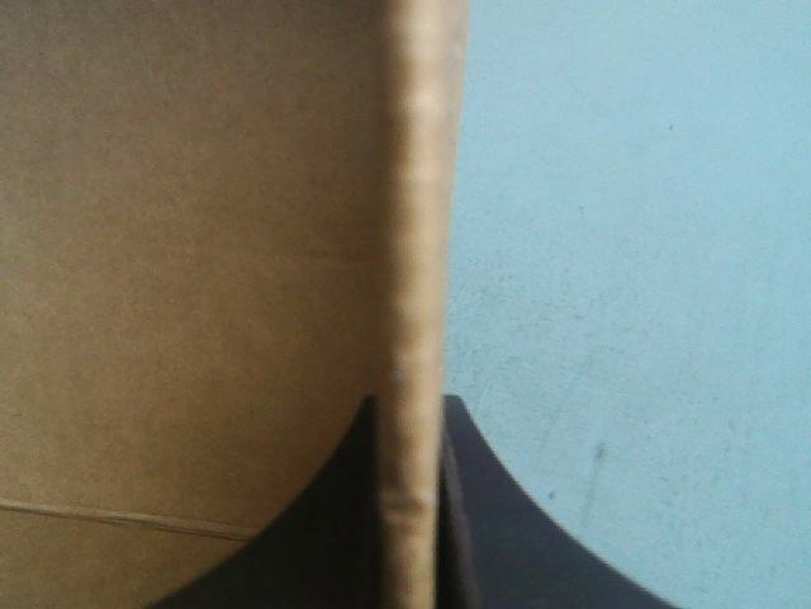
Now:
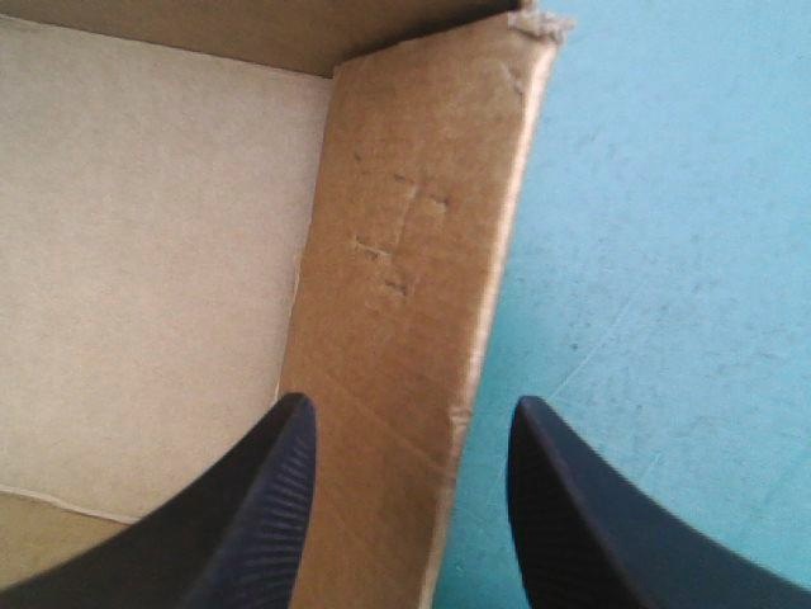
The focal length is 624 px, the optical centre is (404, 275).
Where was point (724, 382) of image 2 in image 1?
[525, 335]
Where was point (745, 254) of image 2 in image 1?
[531, 261]
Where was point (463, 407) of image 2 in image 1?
moved
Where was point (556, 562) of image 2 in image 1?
on the gripper
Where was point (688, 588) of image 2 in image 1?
on the gripper
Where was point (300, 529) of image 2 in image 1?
on the gripper
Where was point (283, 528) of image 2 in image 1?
on the gripper
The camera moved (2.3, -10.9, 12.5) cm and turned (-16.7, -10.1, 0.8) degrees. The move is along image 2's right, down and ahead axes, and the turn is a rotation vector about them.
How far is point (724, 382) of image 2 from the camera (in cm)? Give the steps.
Same point in image 1: (525, 335)
Lens distortion: small
With the camera's turn undone = (525, 335) rotated by (16.7, 10.1, -0.8) degrees = (648, 147)
Disparity in y = 147 - 382 = -235 px
Pixels from centre = 147 - 275 = -128 px
Depth = (focal length · move down - pixels from centre · move ahead) / disparity = (624 · (-10.9) - (-128) · 12.5) / (-235) = (-6801.6 - (-1600)) / (-235) = -5201.6 / (-235) = 22.1 cm
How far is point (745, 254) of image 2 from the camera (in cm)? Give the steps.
Same point in image 1: (531, 261)
Lens distortion: small
With the camera's turn undone = (531, 261) rotated by (16.7, 10.1, -0.8) degrees = (661, 63)
Disparity in y = 63 - 254 = -191 px
Pixels from centre = 63 - 275 = -212 px
Depth = (focal length · move down - pixels from centre · move ahead) / disparity = (624 · (-10.9) - (-212) · 12.5) / (-191) = (-6801.6 - (-2650)) / (-191) = -4151.6 / (-191) = 21.7 cm
